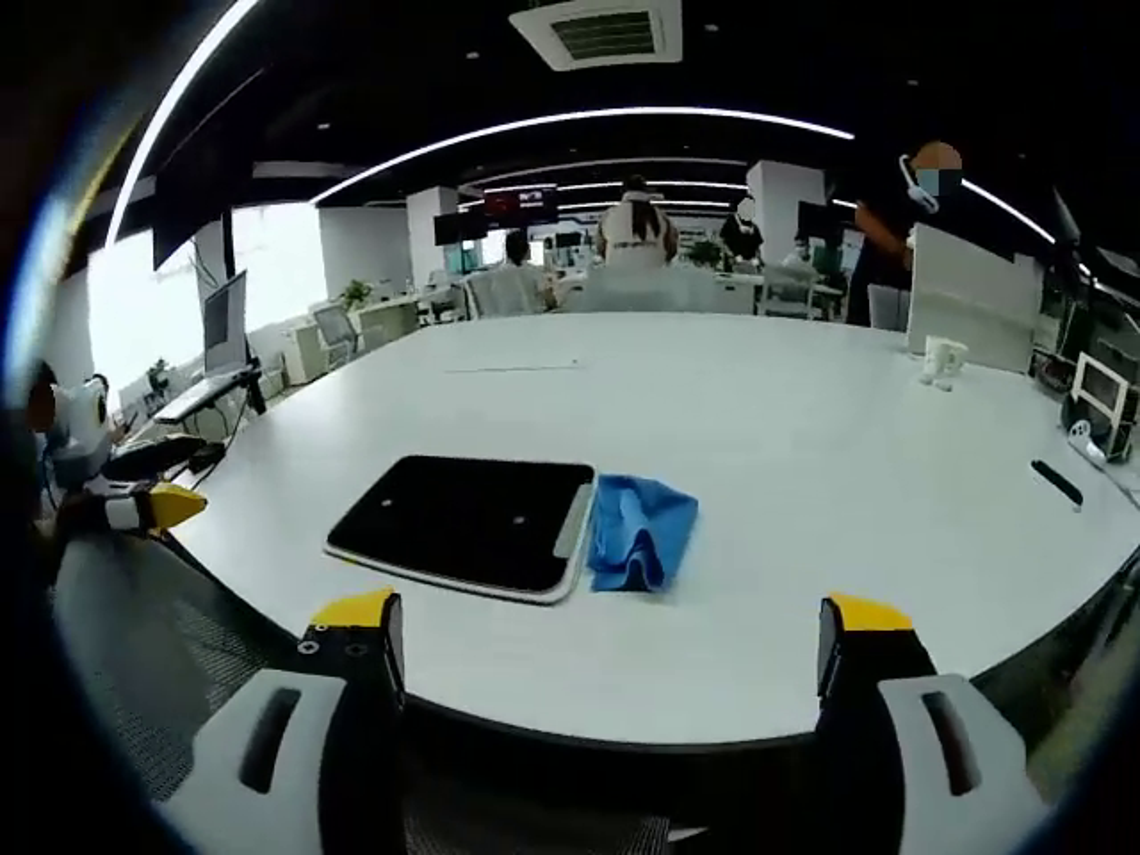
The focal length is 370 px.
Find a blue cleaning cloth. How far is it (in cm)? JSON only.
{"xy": [627, 547], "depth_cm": 23.7}
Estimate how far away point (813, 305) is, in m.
2.968
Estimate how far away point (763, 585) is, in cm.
21.5
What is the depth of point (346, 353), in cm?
285.2
